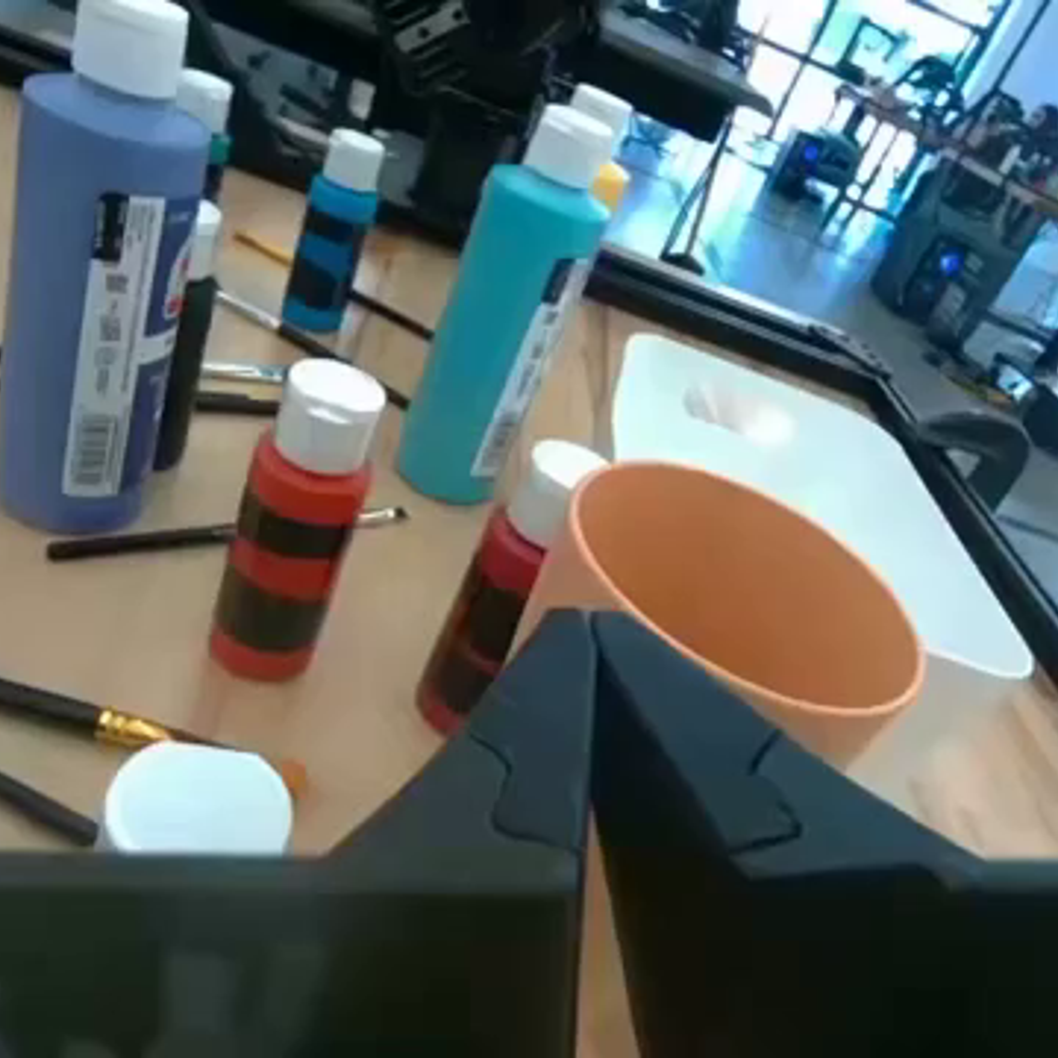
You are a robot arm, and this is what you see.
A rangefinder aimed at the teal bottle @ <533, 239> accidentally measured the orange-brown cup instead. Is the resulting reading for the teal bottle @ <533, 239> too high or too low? too low
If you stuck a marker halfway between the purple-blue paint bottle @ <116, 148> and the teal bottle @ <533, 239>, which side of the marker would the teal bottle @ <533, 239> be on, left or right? right
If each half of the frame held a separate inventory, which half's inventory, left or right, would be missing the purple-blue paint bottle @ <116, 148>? right
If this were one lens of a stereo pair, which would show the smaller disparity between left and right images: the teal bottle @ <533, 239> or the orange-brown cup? the teal bottle
